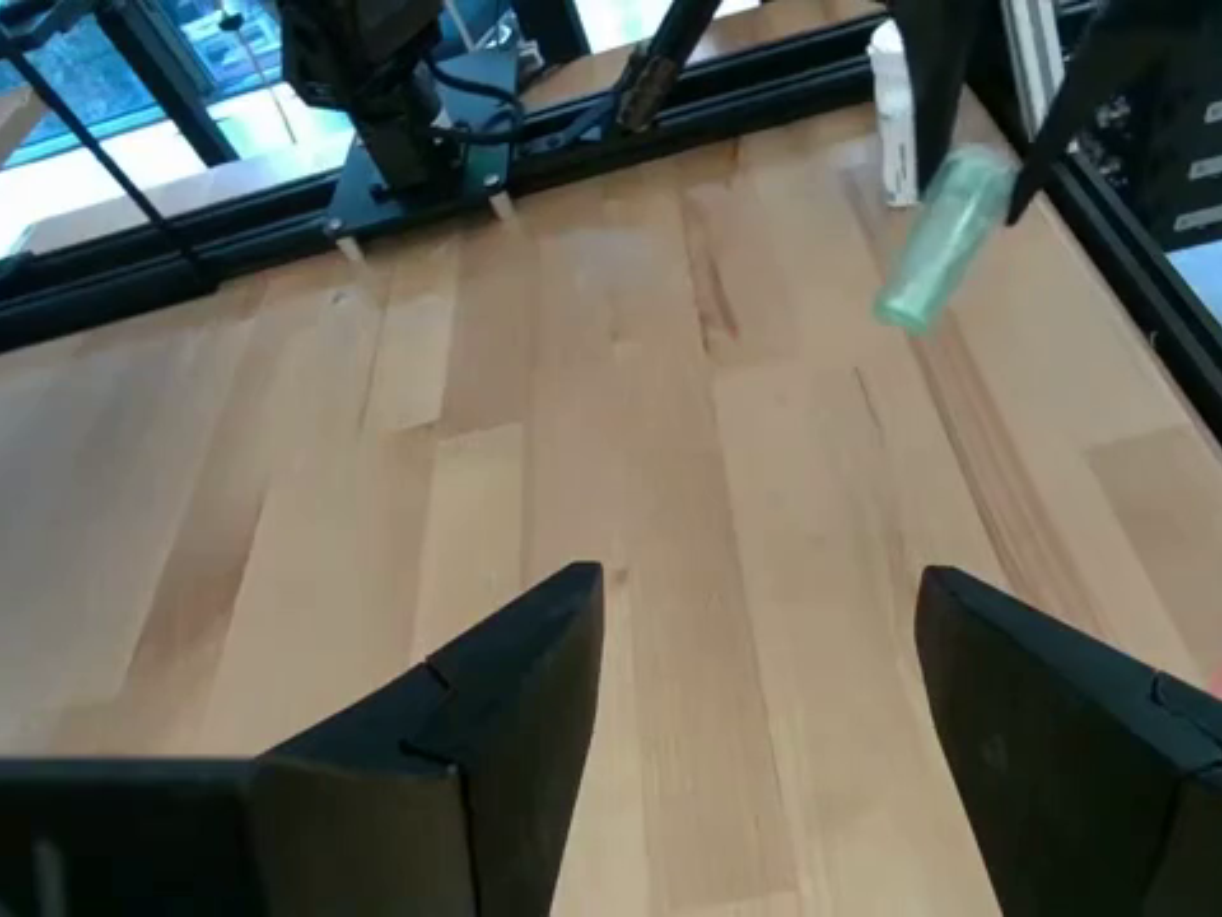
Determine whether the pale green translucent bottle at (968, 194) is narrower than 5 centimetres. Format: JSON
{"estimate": true}
